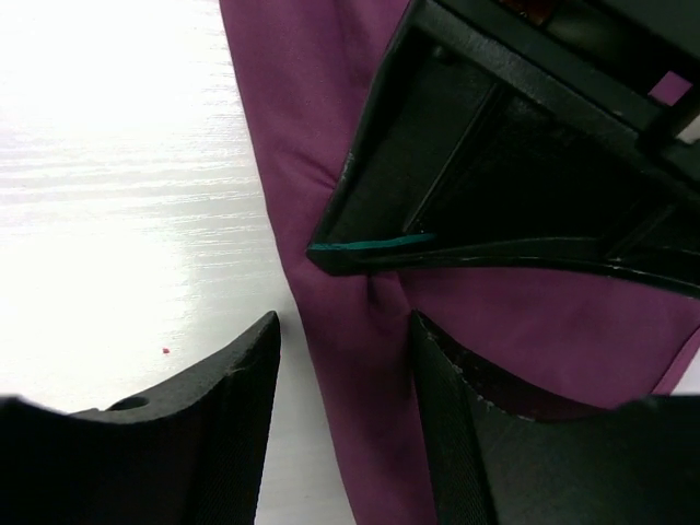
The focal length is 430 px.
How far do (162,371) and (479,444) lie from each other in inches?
4.61

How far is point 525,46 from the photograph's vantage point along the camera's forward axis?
73mm

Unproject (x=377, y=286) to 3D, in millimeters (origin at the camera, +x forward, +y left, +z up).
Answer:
(153, -11, -8)

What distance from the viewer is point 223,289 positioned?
14.8 cm

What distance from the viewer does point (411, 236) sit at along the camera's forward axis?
0.383 feet

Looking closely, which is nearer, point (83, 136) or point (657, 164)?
point (657, 164)

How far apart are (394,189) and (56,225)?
10.6cm

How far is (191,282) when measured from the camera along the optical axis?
0.476 ft

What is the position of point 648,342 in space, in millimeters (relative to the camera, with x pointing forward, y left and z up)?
(186, -132, -35)

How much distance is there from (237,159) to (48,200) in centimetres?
5.9

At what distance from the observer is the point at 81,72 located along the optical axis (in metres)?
0.13

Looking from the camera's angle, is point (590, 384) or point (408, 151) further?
point (590, 384)

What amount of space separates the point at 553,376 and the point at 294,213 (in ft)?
0.42

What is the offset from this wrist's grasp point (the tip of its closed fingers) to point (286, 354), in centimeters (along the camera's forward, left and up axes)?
(0.7, 2.1, -1.3)

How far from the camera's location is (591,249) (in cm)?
9.1

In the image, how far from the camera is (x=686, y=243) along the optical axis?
0.08m

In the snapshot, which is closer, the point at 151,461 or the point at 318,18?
the point at 151,461

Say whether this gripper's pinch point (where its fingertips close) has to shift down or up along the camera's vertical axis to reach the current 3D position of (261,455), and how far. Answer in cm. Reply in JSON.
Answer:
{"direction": "down", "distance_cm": 2.9}

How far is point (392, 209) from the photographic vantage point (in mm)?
116

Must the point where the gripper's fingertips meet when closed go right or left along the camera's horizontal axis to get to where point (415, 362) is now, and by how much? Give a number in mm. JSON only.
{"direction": "right", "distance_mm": 22}

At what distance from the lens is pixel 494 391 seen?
0.270ft

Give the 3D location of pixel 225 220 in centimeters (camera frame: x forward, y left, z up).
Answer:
(14.5, 4.1, 1.5)

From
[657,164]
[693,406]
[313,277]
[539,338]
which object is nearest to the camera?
[693,406]

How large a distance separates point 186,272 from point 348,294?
0.182 ft

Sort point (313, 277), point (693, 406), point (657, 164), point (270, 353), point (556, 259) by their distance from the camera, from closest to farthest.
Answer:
point (693, 406) → point (657, 164) → point (556, 259) → point (270, 353) → point (313, 277)

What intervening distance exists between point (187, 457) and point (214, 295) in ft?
0.30

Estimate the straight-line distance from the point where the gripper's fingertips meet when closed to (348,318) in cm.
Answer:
0.3
